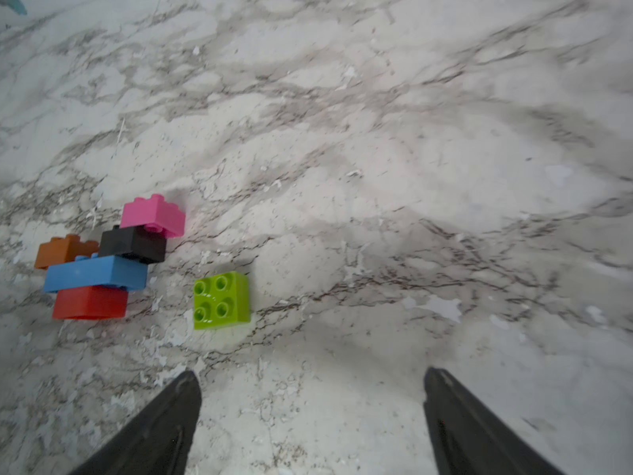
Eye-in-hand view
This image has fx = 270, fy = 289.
### Estimate how far from the lens pixel column 561, row 310 is. (in meters) Just the number.
0.152

### Distance, pixel column 552, row 364 to pixel column 561, row 310? (in meters) Just the number.
0.028

### What's the depth to pixel column 552, row 364? (in meters) Just the number.
0.146

